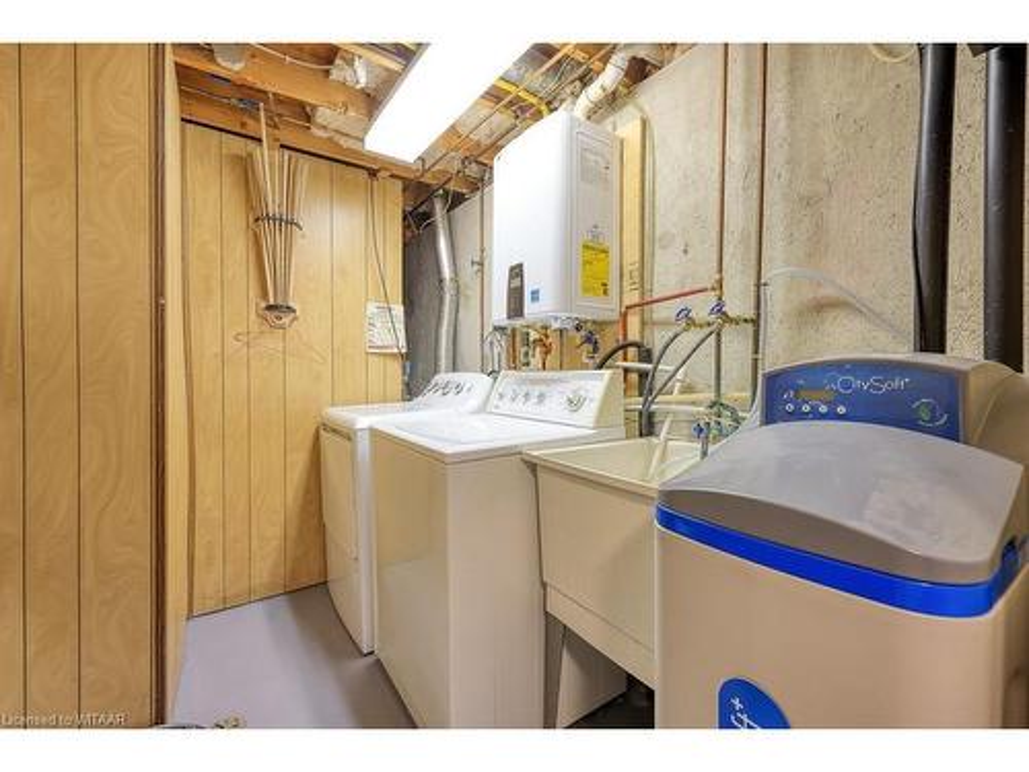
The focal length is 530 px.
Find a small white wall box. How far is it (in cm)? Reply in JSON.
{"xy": [556, 225], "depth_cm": 169.7}
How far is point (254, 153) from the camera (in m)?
2.168
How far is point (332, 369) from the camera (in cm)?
247.0
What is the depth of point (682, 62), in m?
1.660
